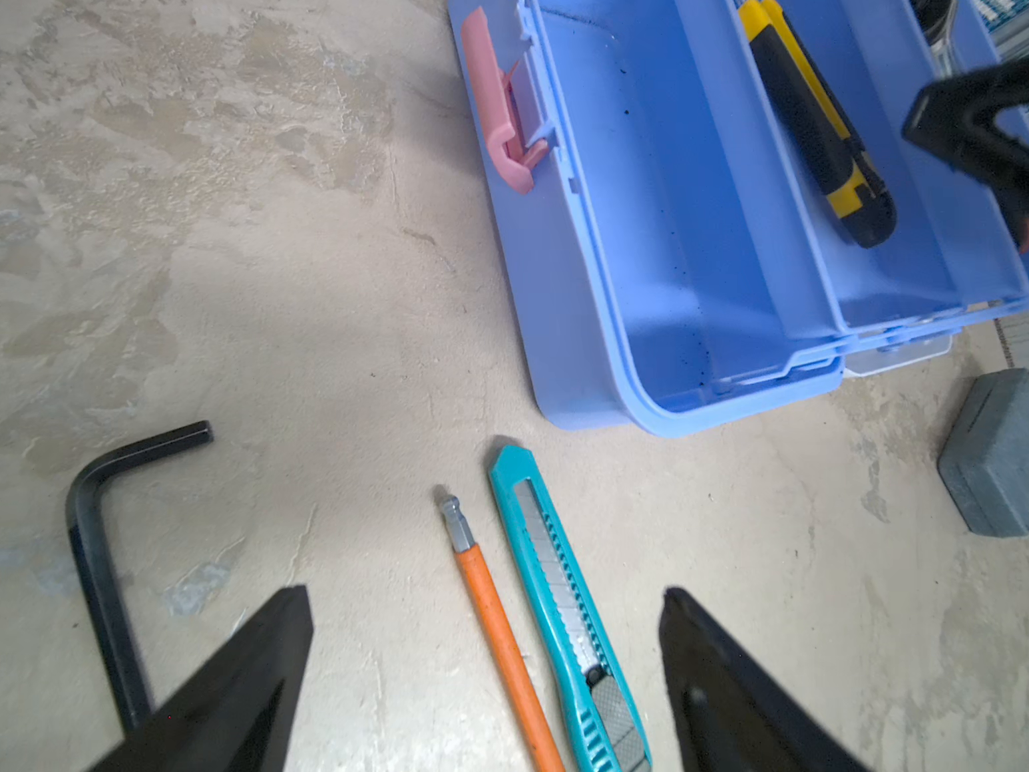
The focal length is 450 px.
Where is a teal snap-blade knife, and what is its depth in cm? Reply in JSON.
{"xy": [602, 717], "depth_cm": 18.9}
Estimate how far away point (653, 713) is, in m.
0.21
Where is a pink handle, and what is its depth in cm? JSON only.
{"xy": [490, 82], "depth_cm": 16.2}
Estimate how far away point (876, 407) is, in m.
0.36
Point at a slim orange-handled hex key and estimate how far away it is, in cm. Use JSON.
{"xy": [477, 576], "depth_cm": 18.7}
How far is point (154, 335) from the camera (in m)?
0.17
